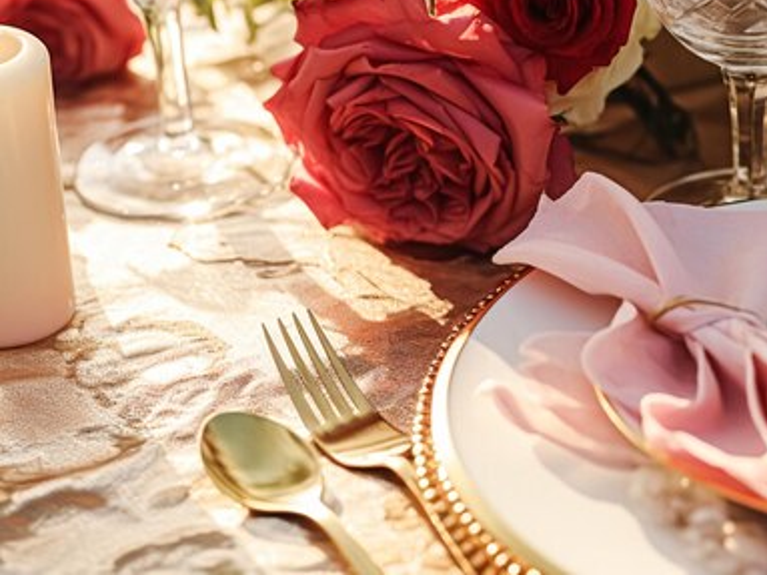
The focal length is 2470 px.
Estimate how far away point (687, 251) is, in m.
0.865
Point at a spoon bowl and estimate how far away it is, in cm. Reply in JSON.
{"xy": [259, 461], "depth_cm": 82.9}
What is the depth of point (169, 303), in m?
0.967
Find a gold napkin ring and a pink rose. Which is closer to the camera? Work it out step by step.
Gold napkin ring: pixel (691, 303), depth ≈ 82.1 cm
Pink rose: pixel (415, 121), depth ≈ 95.1 cm
Comparison: 82.1 < 95.1
Closer: gold napkin ring
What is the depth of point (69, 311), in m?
0.949
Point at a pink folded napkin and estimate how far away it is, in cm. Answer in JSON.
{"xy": [719, 363], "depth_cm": 80.0}
